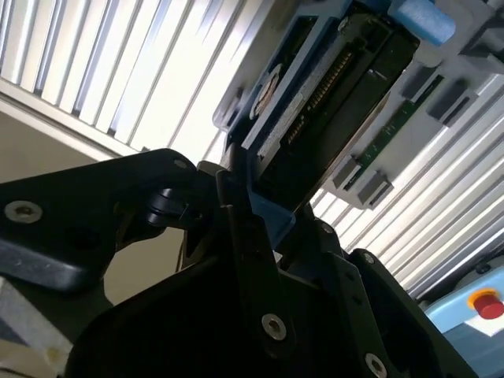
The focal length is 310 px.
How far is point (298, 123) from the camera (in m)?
0.12
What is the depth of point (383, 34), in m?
0.11
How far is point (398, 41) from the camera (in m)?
0.11
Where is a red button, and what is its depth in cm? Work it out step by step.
Pixel: (489, 306)
Opposite edges: (489, 294), (489, 319)
Apparent span = 319 - 294 = 25 px
Physical span ≈ 2.8 cm
Distance = focal length · physical span / apparent span = 310 · 2.8 / 25 = 34.7 cm
